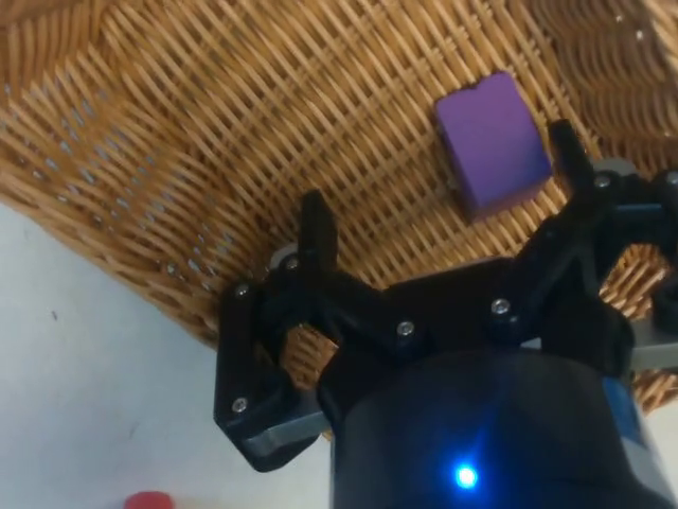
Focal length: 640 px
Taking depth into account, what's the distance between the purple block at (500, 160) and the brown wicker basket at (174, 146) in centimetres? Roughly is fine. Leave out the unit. 12
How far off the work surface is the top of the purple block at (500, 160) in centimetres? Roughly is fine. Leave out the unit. 5
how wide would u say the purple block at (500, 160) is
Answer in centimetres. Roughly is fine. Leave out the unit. 3
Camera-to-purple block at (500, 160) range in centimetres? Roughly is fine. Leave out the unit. 24
